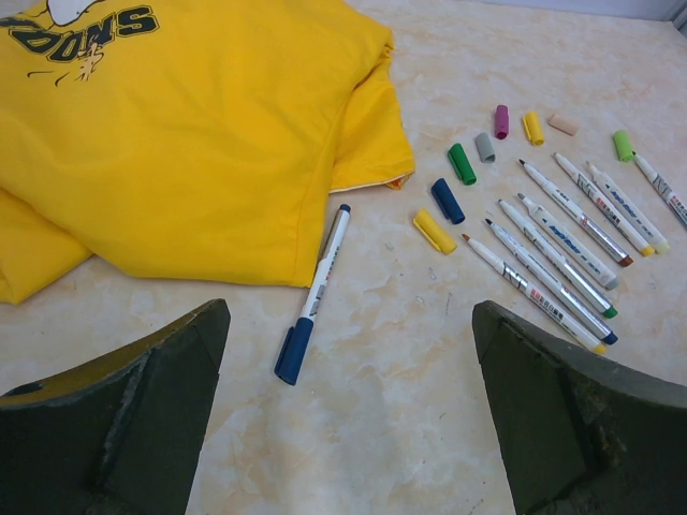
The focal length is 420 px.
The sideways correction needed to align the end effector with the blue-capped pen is 2.2 centimetres to the left.
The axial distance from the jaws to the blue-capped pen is 9.4 centimetres.
